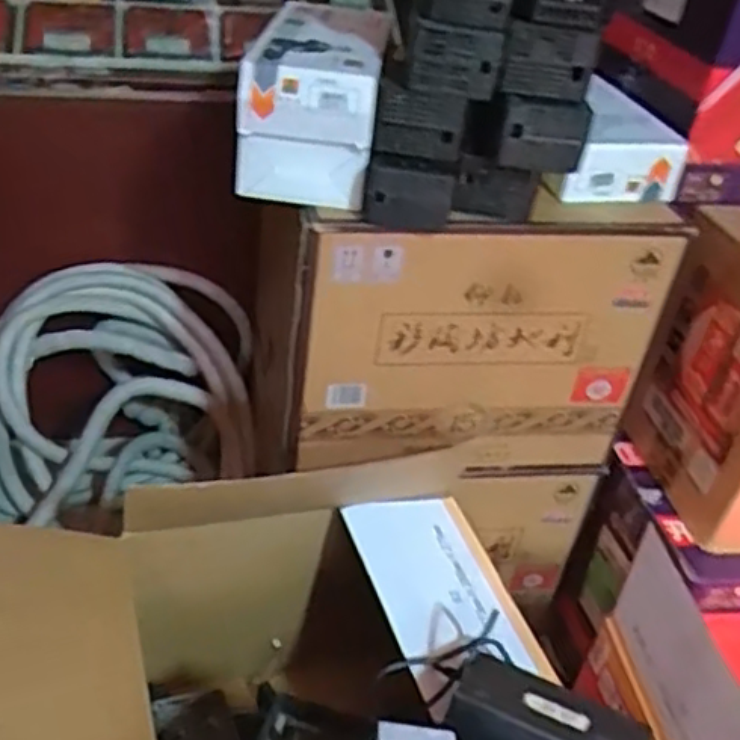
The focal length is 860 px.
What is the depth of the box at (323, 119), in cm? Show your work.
Opposite edges: (323, 5), (294, 205)
Actual size ≈ 20.0 cm
Apparent size = √((323 − 294)² + (205 − 5)²) = 202 px
Depth = focal length × actual size ÷ apparent size = 860 × 20.0 ÷ 202 = 85.1 cm
